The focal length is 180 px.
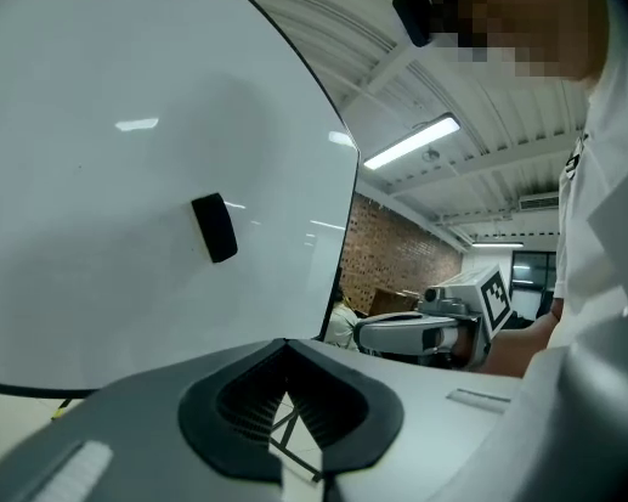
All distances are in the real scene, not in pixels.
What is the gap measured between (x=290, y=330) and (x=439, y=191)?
12.751 feet

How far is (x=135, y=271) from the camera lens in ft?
0.647

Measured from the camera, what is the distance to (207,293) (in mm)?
313

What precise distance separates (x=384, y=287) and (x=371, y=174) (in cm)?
223.2

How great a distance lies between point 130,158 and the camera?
167 millimetres

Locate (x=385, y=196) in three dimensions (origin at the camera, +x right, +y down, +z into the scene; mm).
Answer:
(1458, -1096, 3581)

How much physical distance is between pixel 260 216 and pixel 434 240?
5156mm

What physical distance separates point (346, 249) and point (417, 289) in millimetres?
2336

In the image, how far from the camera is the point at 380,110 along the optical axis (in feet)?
5.687

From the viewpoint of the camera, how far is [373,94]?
1.523 meters

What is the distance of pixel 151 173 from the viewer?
198mm

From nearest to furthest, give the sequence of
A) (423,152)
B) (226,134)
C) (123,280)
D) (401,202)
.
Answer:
(123,280), (226,134), (423,152), (401,202)

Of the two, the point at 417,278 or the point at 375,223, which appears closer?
the point at 375,223

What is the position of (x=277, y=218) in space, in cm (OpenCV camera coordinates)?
(-9.3, -8.5, 46.0)

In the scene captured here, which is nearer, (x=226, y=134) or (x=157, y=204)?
(x=157, y=204)

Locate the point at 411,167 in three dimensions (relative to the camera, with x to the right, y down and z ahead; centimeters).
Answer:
(168.9, -142.2, 287.8)

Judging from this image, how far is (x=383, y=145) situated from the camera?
91.77 inches

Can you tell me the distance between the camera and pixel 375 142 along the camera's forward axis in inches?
91.09

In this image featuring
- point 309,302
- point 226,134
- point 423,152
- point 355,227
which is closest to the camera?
point 226,134

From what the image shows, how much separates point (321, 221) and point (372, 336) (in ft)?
1.779

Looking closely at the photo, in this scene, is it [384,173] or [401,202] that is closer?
[384,173]

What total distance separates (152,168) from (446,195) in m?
4.299

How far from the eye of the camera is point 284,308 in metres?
0.549
